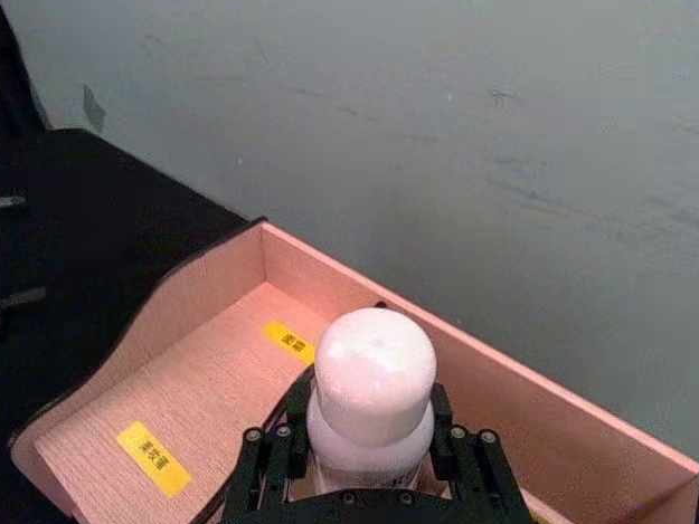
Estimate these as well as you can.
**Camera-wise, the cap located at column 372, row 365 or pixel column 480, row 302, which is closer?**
the cap located at column 372, row 365

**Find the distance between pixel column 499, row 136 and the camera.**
~0.296 m

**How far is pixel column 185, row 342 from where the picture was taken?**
~0.291 m

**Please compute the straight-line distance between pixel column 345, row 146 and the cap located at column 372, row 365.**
~0.302 m

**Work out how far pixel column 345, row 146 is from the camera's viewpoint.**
~0.388 m

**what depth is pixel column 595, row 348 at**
~0.334 m

